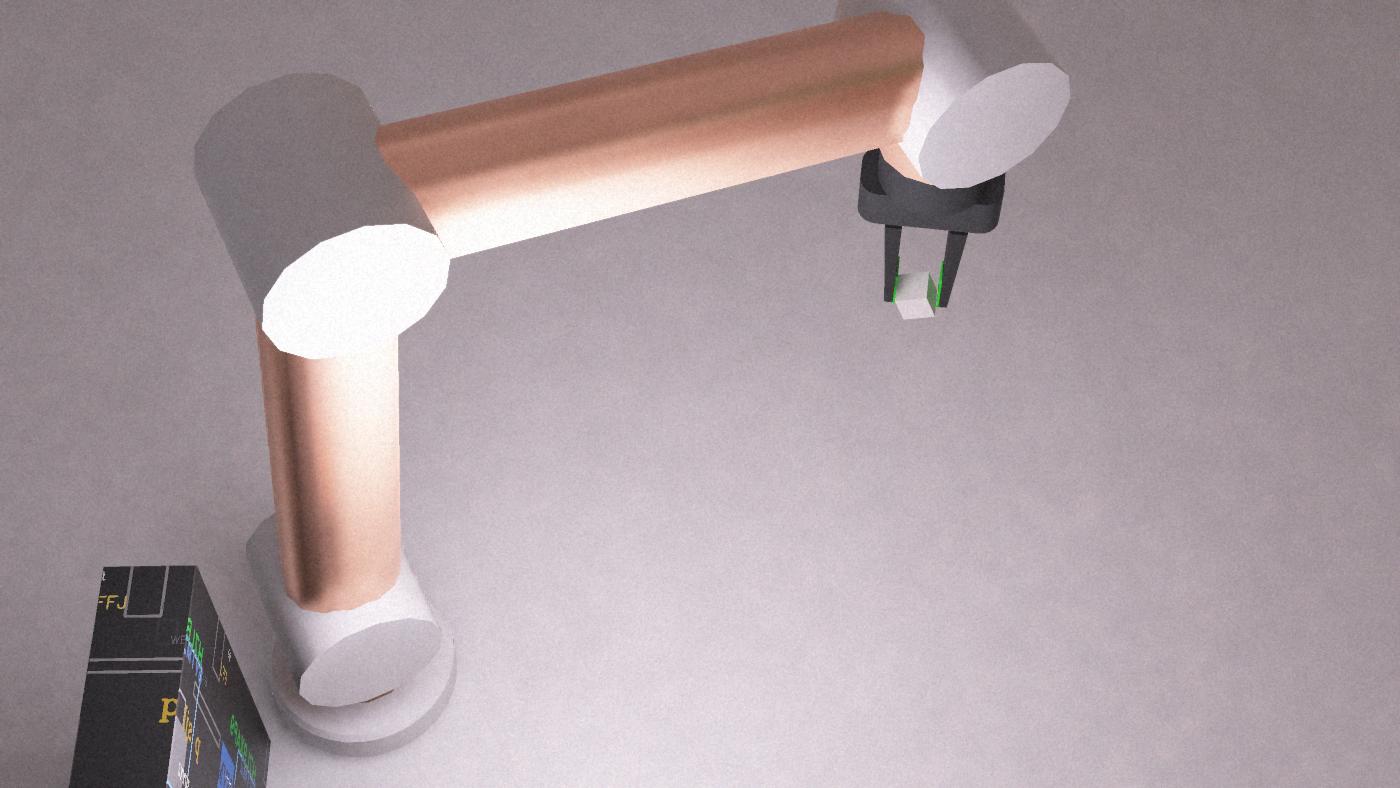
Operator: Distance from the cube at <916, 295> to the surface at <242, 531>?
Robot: 0.57 m
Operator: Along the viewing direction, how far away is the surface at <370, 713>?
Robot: 1.50 m
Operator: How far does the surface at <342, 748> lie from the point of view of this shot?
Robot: 1.50 m
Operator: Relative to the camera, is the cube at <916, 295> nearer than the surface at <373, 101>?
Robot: yes
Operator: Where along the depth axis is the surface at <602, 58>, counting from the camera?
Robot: 1.89 m
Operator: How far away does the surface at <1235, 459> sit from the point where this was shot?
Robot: 1.66 m
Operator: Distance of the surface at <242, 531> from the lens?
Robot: 1.62 m
